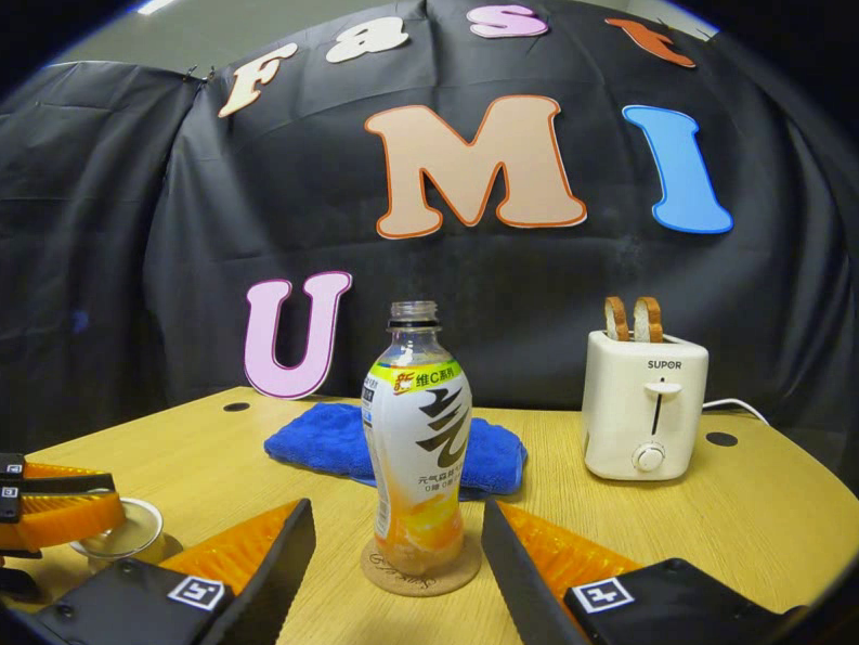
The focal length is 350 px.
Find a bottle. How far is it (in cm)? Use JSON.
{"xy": [415, 398], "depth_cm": 16.5}
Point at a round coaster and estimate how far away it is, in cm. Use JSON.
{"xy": [448, 579], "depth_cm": 20.1}
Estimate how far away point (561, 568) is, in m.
0.084
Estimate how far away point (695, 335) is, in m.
0.420
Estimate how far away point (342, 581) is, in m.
0.206
